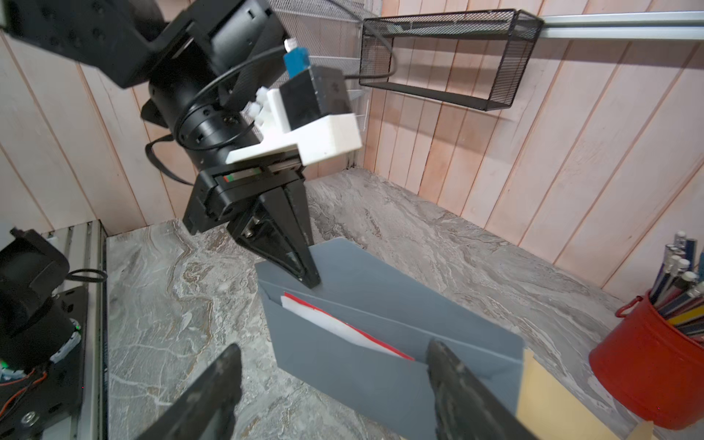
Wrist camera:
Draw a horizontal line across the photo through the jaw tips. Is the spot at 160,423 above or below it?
Below.

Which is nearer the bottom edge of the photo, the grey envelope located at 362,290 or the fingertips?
The fingertips.

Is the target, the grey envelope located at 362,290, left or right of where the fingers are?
Right.

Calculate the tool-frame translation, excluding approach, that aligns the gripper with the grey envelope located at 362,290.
1.6 cm to the right / 3.8 cm down.

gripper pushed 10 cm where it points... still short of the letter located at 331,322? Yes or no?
No.

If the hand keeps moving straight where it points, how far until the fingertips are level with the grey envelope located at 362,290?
Roughly 7.7 cm.

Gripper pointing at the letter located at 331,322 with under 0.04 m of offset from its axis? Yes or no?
No.

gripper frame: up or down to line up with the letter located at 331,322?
Down.

